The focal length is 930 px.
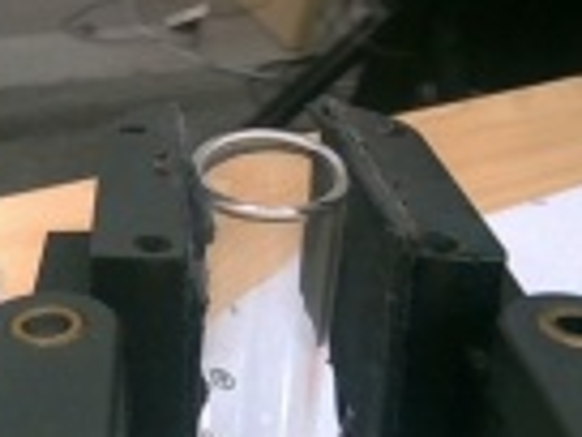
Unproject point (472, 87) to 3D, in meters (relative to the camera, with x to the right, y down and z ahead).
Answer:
(0.291, -0.216, 1.575)

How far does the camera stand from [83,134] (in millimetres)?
1590

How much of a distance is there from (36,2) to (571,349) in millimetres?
1975

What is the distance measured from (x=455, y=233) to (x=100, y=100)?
5.426 ft

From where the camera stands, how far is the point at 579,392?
0.068 m

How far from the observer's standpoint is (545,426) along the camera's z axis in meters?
0.068

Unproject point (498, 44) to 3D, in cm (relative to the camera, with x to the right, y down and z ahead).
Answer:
(32.3, -27.8, 152.7)

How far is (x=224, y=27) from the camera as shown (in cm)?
201.5

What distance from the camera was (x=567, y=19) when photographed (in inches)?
56.24

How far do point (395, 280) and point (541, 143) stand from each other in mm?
506

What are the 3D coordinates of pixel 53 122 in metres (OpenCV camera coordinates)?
(-0.421, -0.170, 1.598)

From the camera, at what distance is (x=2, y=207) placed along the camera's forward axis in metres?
0.398

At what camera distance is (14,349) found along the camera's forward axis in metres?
0.069

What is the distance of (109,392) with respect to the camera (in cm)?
6.5

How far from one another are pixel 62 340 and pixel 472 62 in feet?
5.027

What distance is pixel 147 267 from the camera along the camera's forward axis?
0.257 ft
